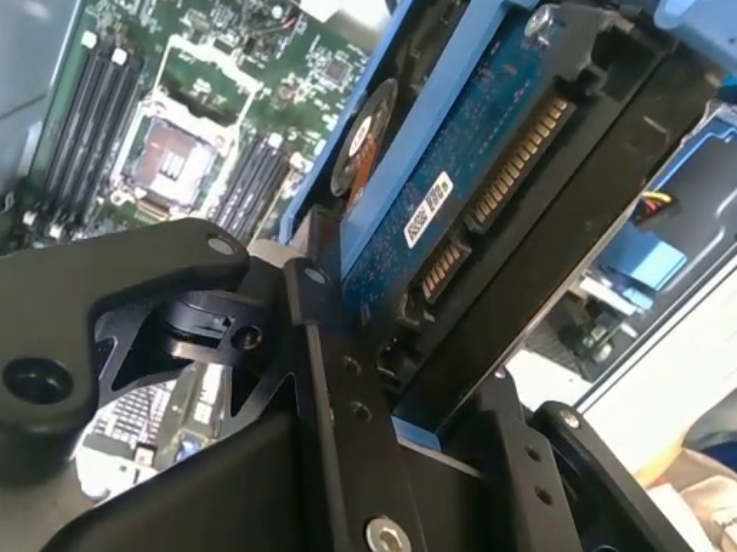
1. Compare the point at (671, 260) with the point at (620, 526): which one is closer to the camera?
the point at (620, 526)
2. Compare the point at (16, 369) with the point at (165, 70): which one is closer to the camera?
the point at (16, 369)
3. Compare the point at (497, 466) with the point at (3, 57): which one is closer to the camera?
the point at (497, 466)
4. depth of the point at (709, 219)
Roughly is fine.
36 cm
